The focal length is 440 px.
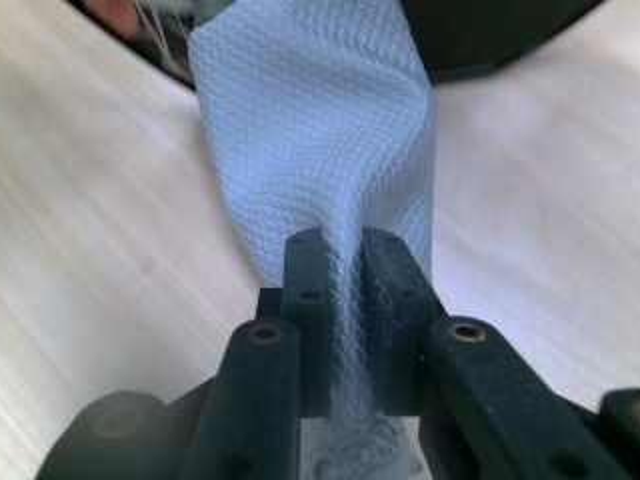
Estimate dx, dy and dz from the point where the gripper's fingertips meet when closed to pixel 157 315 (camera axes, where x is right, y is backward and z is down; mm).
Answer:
(-58, -28, 18)

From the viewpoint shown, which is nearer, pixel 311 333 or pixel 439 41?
pixel 311 333

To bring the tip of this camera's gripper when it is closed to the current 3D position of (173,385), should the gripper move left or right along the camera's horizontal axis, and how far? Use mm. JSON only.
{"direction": "left", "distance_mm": 50}

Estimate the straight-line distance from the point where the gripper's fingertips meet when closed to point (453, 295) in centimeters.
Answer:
4.6

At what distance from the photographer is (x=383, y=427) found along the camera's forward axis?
8.8cm

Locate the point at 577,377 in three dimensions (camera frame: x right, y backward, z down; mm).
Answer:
(75, -130, 40)

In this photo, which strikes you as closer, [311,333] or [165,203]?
[311,333]

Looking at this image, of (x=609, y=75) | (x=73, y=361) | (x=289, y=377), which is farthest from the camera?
(x=609, y=75)

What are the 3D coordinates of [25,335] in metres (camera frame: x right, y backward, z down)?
(-0.099, -0.141, 0.032)

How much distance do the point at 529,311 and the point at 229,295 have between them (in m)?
0.09

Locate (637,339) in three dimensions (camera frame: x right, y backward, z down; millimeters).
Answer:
(94, -132, 29)

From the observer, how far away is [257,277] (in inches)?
5.54

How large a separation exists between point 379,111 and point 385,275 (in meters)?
0.05

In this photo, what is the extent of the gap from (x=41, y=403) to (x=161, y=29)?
0.12 m

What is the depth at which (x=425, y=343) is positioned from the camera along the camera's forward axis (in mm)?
71

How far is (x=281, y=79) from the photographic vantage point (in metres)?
0.11

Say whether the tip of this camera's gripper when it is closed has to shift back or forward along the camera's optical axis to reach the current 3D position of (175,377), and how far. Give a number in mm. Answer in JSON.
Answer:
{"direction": "forward", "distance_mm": 22}

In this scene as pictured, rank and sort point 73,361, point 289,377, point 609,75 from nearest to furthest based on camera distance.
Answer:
point 289,377
point 73,361
point 609,75

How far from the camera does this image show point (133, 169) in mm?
157

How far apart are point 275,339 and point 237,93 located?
0.245 feet

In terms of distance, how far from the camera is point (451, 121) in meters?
0.16

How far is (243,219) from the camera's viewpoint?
112mm

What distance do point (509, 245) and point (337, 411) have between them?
0.09m

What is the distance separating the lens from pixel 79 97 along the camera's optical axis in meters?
0.17

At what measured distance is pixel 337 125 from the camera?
11.1cm

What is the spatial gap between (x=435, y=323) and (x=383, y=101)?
0.06 m
